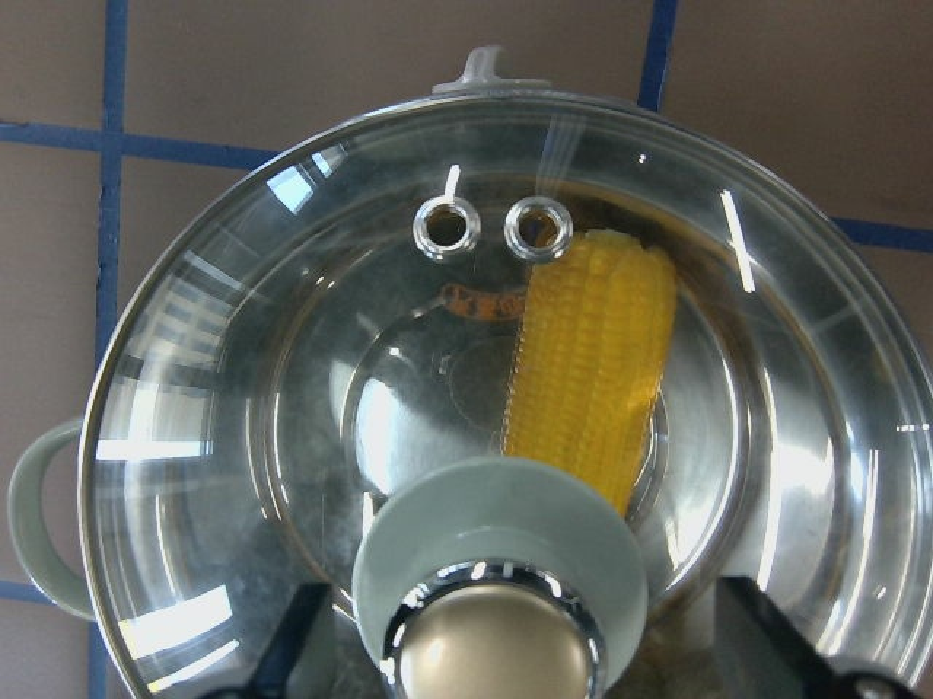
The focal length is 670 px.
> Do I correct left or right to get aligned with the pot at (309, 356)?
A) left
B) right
A
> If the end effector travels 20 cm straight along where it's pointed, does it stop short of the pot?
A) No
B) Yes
A
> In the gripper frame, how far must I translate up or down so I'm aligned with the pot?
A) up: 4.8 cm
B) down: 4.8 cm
A
